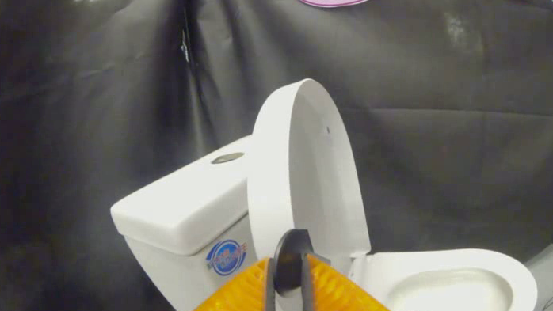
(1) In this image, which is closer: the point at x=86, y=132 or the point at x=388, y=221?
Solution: the point at x=86, y=132
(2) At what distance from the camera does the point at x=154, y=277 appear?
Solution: approx. 22.9 centimetres
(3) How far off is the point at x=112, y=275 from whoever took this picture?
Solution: approx. 43.6 centimetres
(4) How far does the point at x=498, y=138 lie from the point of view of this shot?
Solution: approx. 52.1 centimetres
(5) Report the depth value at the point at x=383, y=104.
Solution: approx. 63.5 centimetres
